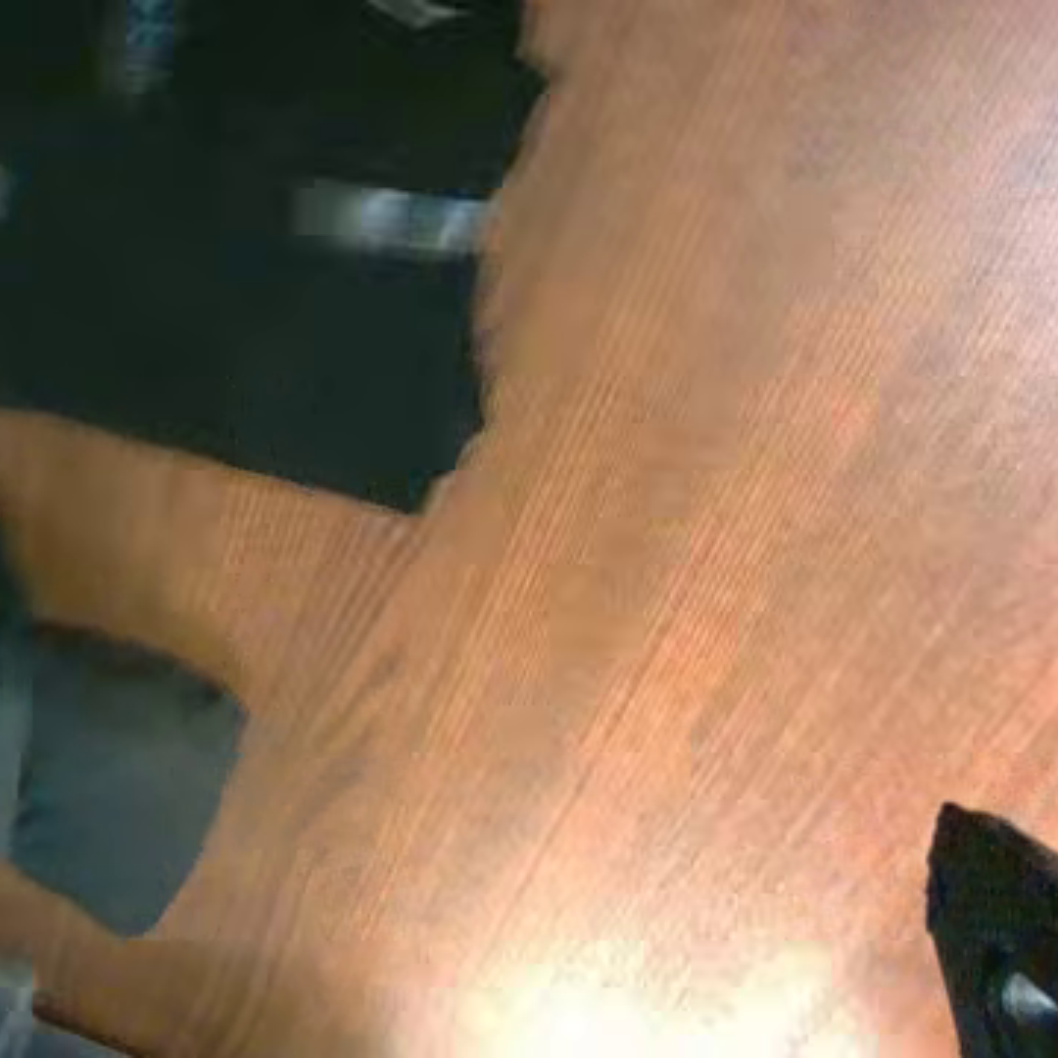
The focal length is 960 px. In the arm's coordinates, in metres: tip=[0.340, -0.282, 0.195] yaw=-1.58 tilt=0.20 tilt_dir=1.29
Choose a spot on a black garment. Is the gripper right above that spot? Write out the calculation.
Black garment: pixel (204, 239)
Going straight down, the gripper lands at: (537, 396)
Offset right in the image ≈ -0.083 m
Offset up in the image ≈ 0.046 m
Image right, in the arm's axes = (cos(yaw), sin(yaw)) = (cos(-1.58), sin(-1.58)) = (-0.009, -1.000)
Image up, in the arm's axes = (-sin(yaw), cos(yaw)) = (1.000, -0.009)
Move = offset right × image right + offset up × image up = -0.083 × (-0.009, -1.000) + 0.046 × (1.000, -0.009) = (0.047, 0.083) m
Target = tip + move = (0.340, -0.282) + (0.047, 0.083) = (0.387, -0.199) m
Length of the move = √(0.047² + 0.083²) = 0.095 m
Lined up (within 0.02 m)? 0.095 ≥ 0.02, so no
